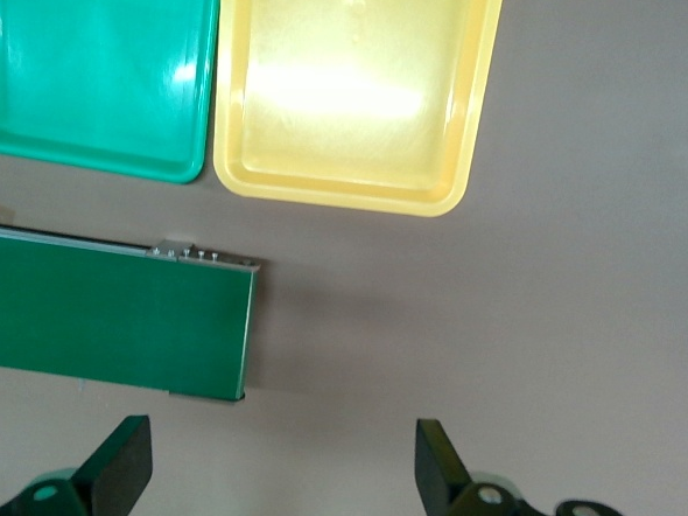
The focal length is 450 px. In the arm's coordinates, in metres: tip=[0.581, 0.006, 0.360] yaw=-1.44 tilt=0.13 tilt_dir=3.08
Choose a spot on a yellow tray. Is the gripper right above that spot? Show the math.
Yellow tray: pixel (352, 83)
Spot straight below the gripper: (312, 241)
Offset right in the image: about 0.044 m
Offset up in the image: about 0.168 m
Image right, in the arm's axes = (cos(yaw), sin(yaw)) = (cos(-1.44), sin(-1.44)) = (0.130, -0.991)
Image up, in the arm's axes = (-sin(yaw), cos(yaw)) = (0.991, 0.130)
Move = offset right * image right + offset up * image up = 0.044 * (0.130, -0.991) + 0.168 * (0.991, 0.130) = (0.172, -0.022) m
New position = tip + move = (0.581, 0.006) + (0.172, -0.022) = (0.753, -0.016) m
Distance to move = sqrt(0.172^2 + (-0.022)^2) = 0.173 m
Lined up (within 0.02 m)? 0.173 >= 0.02, so no
